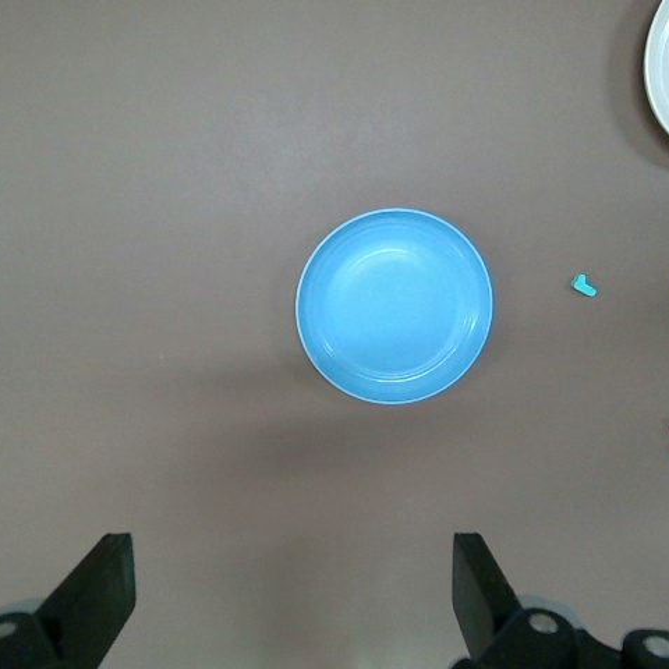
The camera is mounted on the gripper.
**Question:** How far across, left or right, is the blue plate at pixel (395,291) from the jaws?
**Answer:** Right 0.077 m.

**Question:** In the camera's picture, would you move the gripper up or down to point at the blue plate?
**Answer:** Up.

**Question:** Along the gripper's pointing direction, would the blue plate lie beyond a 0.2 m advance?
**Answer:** Yes.

